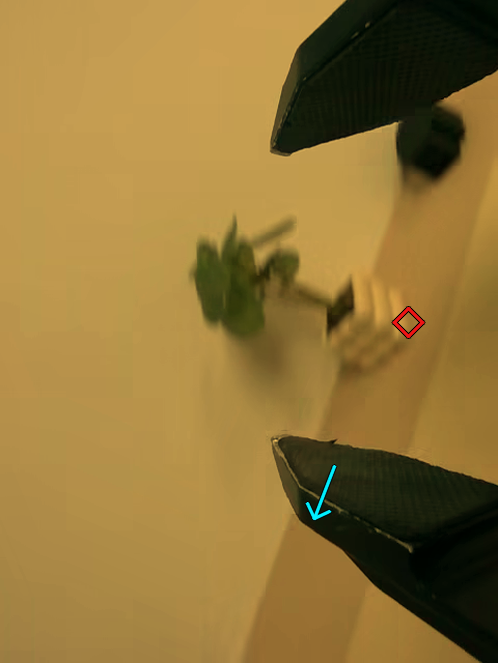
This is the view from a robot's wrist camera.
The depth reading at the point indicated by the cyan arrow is 2.8 in.
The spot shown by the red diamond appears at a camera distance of 19.9 in.
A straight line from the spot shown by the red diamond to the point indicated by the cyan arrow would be 18.6 in long.
